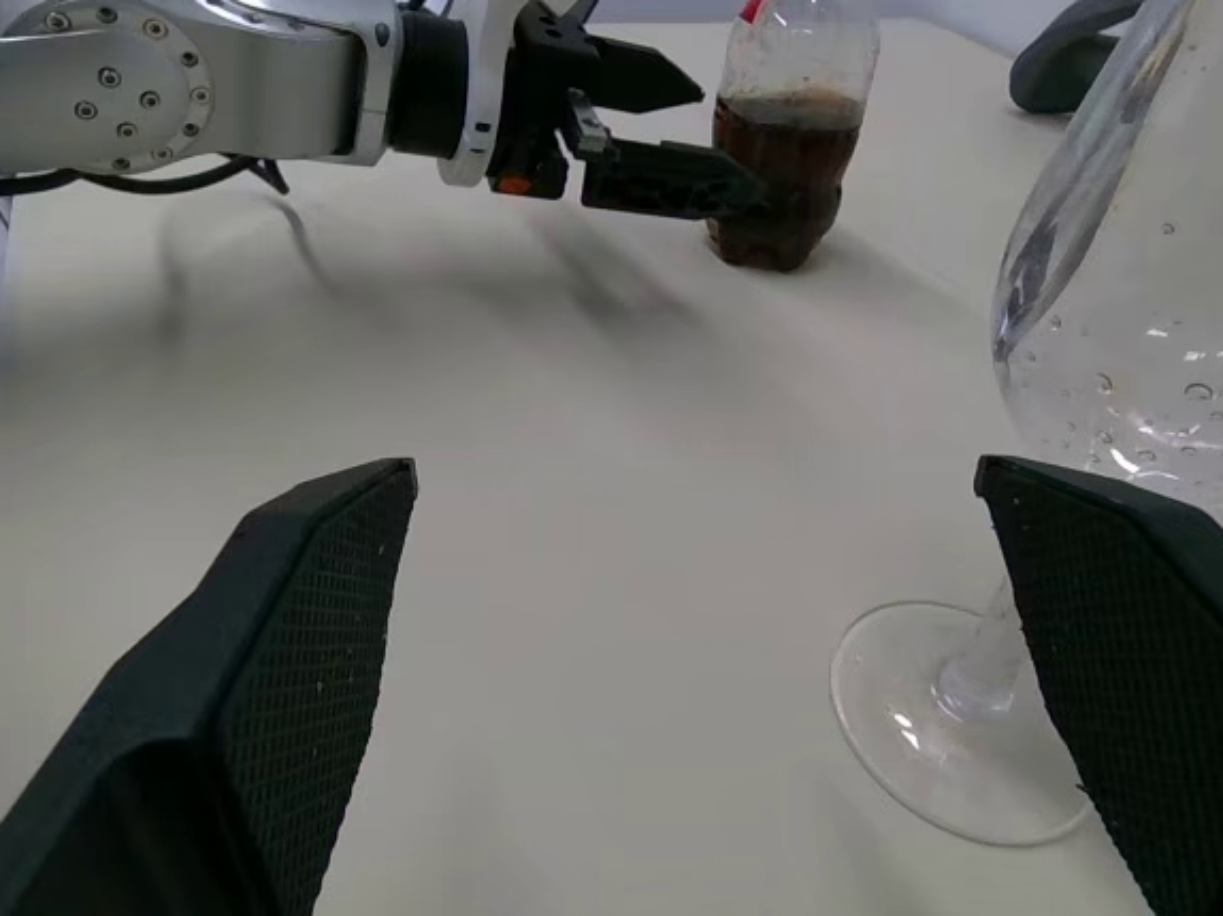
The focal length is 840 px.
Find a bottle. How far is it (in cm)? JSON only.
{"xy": [806, 37], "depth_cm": 33.3}
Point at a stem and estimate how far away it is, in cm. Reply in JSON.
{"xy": [976, 682], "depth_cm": 22.8}
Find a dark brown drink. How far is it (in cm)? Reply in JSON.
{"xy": [797, 139], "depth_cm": 35.1}
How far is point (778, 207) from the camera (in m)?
0.371
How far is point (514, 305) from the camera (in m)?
0.351
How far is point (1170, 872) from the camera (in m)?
0.069
